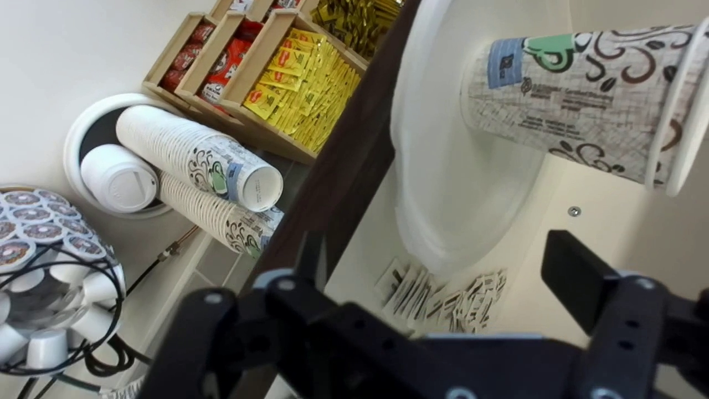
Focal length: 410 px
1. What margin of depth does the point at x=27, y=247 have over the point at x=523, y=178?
It's 5.0 inches farther away.
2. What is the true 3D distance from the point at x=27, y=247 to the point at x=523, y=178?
My estimate is 21.3 inches.
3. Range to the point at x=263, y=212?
20.9 inches from the camera.
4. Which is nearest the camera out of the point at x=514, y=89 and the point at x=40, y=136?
The nearer one is the point at x=514, y=89.
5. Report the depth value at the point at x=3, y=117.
About 23.8 inches.
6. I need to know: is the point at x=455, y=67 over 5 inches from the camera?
yes
